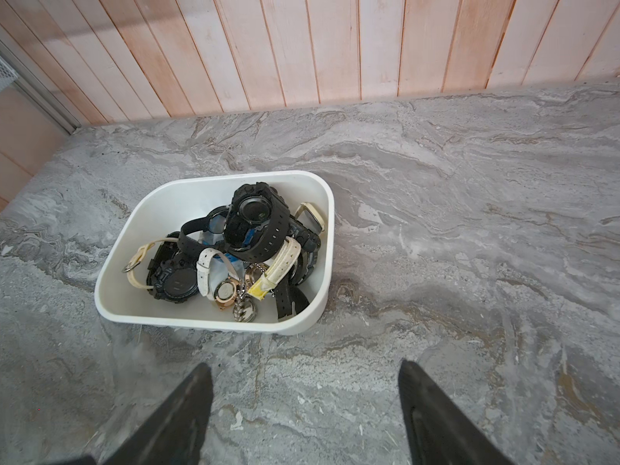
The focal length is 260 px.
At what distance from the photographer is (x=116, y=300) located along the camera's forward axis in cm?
27.3

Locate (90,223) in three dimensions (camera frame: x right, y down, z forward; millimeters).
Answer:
(-365, -14, 429)

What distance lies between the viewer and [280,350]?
0.267m

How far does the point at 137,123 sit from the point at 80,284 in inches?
14.49

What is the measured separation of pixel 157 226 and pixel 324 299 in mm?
243

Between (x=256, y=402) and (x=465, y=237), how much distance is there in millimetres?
267

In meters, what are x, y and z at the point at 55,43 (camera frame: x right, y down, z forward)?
(-0.489, -0.339, 0.492)

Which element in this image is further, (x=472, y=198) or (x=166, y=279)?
(x=472, y=198)

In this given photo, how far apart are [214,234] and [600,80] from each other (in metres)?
0.565

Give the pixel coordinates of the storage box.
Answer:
(209, 319)

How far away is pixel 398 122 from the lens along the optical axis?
1.322 ft

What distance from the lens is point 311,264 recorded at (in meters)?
0.270

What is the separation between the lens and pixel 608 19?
1.065ft

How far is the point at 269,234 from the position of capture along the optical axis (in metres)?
0.238

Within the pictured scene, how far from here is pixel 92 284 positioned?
362 millimetres

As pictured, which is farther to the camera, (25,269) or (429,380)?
(25,269)

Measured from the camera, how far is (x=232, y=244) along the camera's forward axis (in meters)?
0.272
